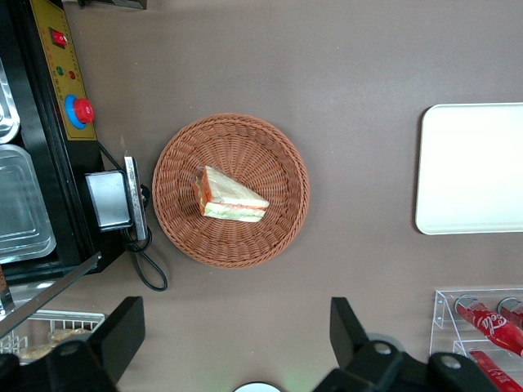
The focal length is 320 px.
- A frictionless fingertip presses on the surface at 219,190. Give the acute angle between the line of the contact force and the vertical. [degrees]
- About 76°
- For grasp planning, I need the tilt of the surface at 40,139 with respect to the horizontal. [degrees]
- About 1°
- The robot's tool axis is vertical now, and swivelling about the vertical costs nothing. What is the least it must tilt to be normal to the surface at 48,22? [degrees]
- About 87°
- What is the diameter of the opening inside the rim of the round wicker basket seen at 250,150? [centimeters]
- About 27 cm
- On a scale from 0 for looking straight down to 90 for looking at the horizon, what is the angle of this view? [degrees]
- About 11°
